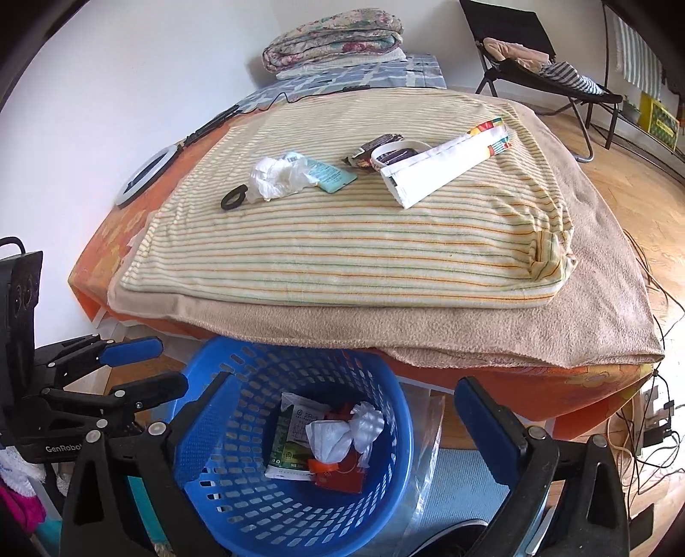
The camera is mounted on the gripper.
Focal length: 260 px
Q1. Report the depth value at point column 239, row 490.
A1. approximately 24.5 cm

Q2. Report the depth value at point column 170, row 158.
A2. approximately 53.1 cm

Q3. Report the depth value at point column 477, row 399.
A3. approximately 8.4 cm

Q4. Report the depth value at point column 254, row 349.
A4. approximately 29.6 cm

